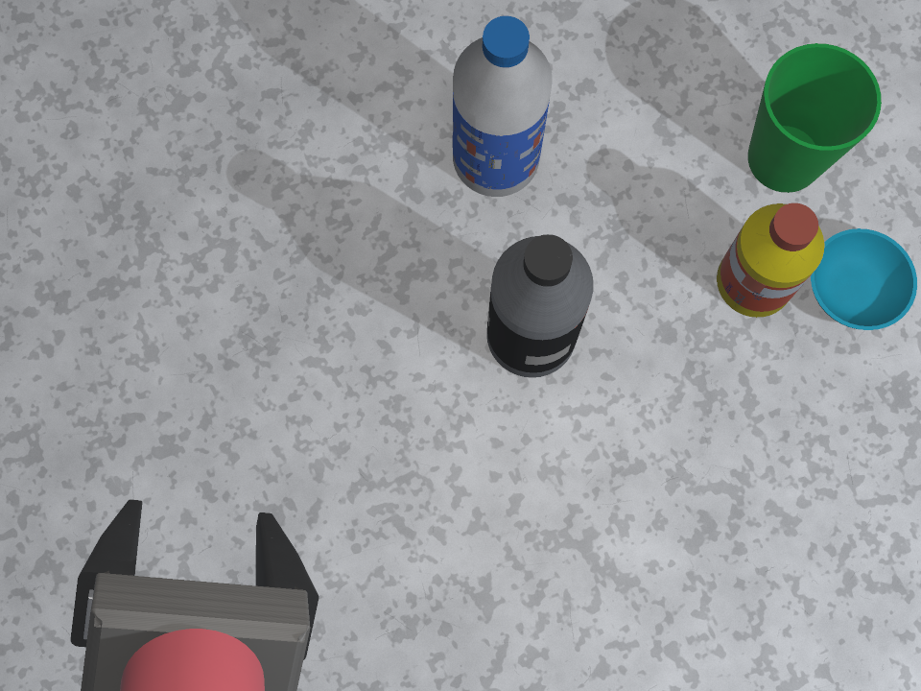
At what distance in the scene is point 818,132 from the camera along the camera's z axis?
3.260 feet

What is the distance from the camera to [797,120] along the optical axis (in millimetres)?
999

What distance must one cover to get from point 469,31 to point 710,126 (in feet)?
0.677

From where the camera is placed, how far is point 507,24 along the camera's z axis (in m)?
0.826

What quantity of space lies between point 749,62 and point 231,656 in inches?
27.91

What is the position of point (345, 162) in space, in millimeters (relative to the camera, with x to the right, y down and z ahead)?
(-89, -142, 1002)

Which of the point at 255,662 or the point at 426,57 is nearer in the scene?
the point at 255,662

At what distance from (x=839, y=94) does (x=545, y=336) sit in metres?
0.302

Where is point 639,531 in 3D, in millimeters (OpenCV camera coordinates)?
(129, 134, 928)

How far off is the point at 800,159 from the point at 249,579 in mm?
493

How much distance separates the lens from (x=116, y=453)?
0.940 metres

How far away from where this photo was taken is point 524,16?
3.402 ft

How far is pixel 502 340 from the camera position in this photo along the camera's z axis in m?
0.897

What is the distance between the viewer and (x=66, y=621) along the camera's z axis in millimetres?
908

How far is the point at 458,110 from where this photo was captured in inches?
35.13

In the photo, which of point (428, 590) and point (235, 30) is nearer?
point (428, 590)

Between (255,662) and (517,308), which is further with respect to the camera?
(517,308)
